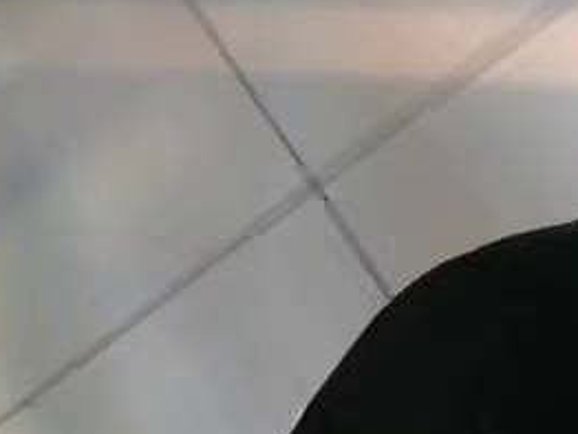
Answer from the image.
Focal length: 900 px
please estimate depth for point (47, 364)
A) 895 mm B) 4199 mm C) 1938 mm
A

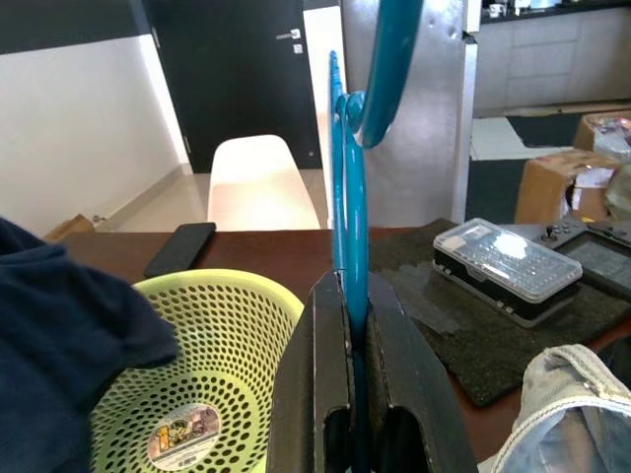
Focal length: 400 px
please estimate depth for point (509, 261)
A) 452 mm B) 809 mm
A

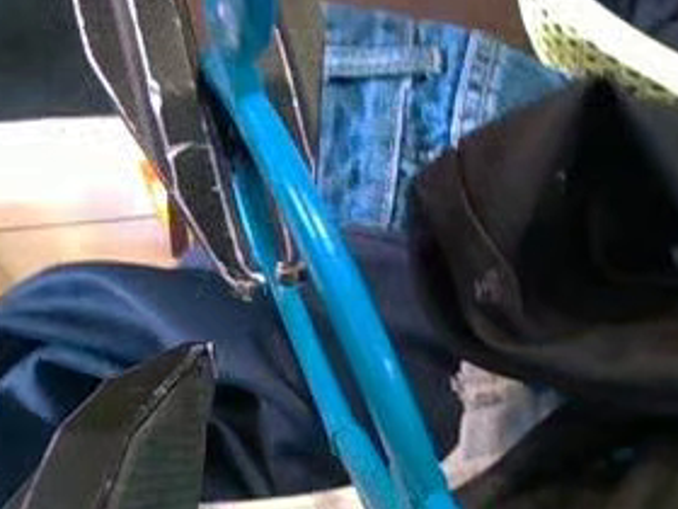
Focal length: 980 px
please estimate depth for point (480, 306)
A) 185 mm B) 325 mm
A

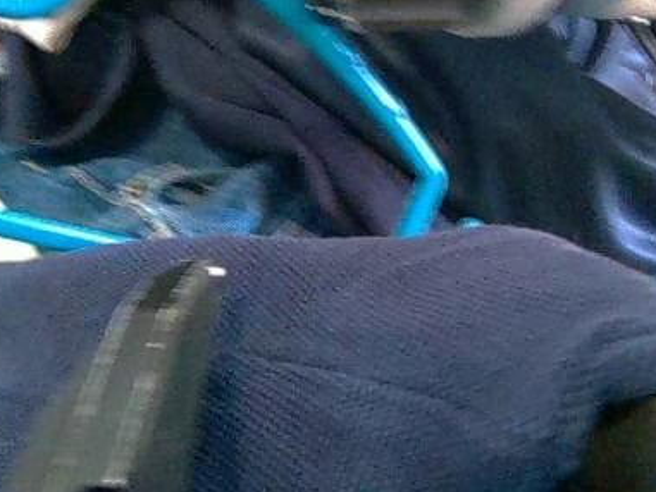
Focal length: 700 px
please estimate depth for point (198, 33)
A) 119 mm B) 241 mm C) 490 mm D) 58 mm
B

